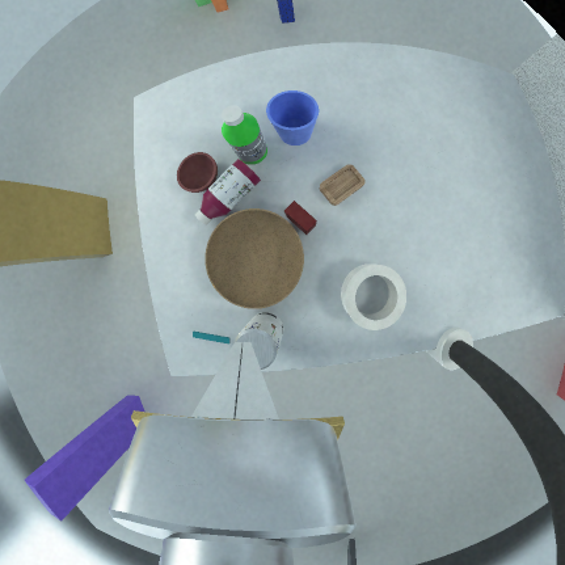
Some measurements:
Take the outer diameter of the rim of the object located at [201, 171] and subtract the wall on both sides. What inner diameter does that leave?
7.1 cm.
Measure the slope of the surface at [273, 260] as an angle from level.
0°.
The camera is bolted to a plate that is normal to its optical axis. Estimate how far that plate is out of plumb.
82°.
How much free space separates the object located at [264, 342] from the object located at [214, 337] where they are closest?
4.4 cm.
